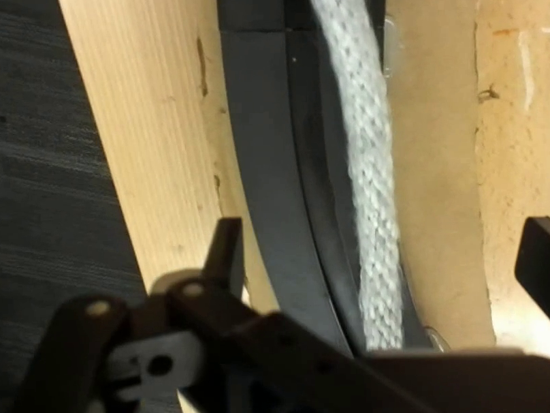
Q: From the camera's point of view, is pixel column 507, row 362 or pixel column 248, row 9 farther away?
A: pixel column 248, row 9
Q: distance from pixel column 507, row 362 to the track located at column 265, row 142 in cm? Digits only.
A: 13.9
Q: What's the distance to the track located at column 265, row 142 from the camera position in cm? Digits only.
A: 21.0
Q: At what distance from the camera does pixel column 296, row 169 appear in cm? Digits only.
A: 21.3
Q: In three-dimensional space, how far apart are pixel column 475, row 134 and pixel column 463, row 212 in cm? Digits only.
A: 3.8
